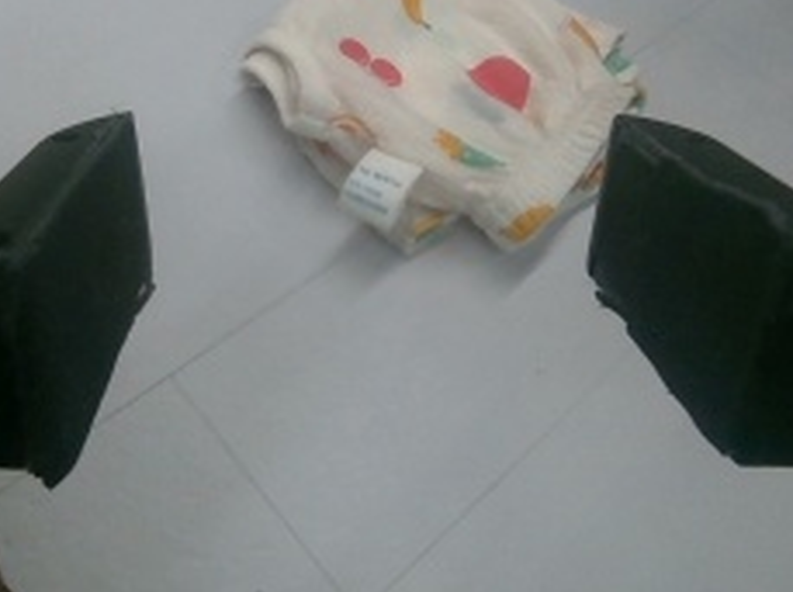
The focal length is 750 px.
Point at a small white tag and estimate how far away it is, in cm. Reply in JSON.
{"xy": [382, 178], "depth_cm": 25.7}
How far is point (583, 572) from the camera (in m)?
0.223
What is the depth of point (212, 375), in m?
0.245
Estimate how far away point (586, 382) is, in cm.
25.7
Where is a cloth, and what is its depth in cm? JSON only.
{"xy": [427, 64], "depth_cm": 32.2}
